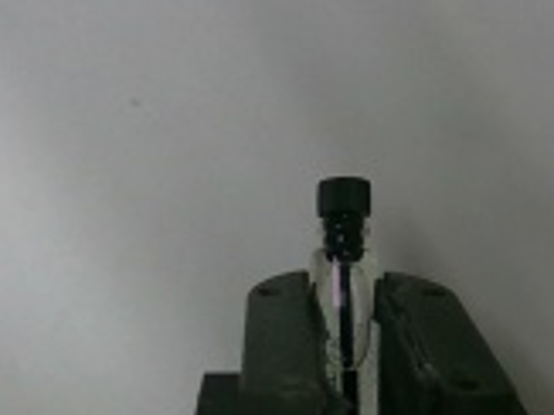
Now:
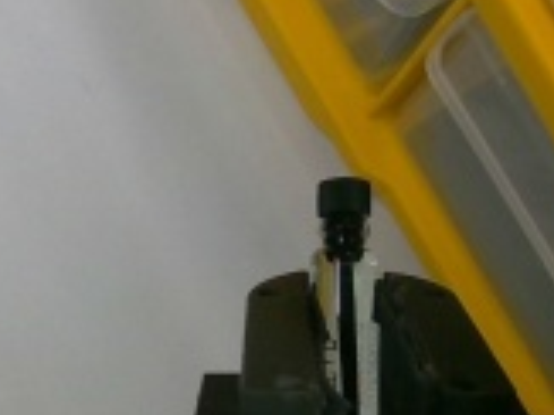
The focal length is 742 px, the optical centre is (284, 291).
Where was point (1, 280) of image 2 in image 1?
[243, 178]
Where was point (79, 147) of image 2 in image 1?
out of view
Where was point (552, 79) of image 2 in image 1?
out of view
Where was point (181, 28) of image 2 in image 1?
out of view
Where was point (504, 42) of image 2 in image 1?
out of view
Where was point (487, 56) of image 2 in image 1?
out of view
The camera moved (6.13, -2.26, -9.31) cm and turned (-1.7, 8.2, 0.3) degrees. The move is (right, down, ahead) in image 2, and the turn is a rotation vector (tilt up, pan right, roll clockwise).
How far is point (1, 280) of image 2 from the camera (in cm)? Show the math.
In image 1: (243, 178)
Lens distortion: small
Without the rotation = (243, 178) rotated by (1.7, -8.2, -0.3) degrees = (134, 154)
Parallax in x = 134 - 1 = 133 px
Pixels from centre = 134 - 284 = -150 px
Depth = (focal length * move right - pixels from centre * move ahead) / parallax = (742 * 6.13 - (-150) * (-9.31)) / 133 = (4548.46 - 1396.5) / 133 = 3151.96 / 133 = 23.7 cm
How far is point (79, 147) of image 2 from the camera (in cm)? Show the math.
In image 1: out of view, so can't triangulate
Depth ≈ 24.1 cm
